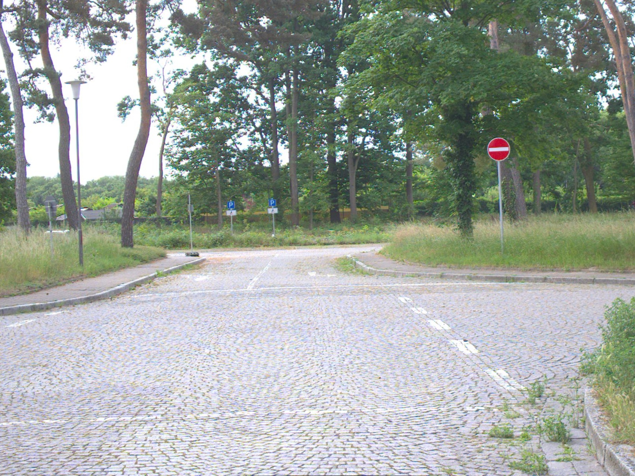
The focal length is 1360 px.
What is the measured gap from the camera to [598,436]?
9.04 m

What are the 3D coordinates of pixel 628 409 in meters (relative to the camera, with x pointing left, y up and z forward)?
(-2.03, -1.11, 8.85)

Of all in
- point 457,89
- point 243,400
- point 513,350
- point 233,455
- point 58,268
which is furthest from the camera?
point 457,89

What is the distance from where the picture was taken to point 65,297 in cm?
2858

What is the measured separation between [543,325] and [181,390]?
23.6 feet

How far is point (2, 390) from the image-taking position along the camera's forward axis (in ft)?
41.1

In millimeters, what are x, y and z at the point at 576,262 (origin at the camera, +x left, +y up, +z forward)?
(-6158, -590, 32272)

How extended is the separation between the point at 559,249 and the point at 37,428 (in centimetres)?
2442

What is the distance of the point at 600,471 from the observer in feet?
26.3

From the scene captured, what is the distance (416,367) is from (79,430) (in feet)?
14.5

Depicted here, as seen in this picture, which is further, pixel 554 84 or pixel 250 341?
pixel 554 84

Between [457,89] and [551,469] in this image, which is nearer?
[551,469]

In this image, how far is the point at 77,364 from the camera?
14.6m

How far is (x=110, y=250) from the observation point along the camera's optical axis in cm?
4075

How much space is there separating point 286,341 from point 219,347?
0.88 m

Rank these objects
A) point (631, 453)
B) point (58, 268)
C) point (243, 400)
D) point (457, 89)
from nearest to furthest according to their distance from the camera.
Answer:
1. point (631, 453)
2. point (243, 400)
3. point (58, 268)
4. point (457, 89)

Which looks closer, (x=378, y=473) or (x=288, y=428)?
(x=378, y=473)

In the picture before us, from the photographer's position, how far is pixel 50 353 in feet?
52.4

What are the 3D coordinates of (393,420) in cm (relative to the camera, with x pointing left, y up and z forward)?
(-56, -134, 1001)

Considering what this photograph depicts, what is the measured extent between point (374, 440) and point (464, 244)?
29069 millimetres

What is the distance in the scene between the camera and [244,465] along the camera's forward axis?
837cm

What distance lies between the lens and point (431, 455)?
344 inches

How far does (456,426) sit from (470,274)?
23.8 meters
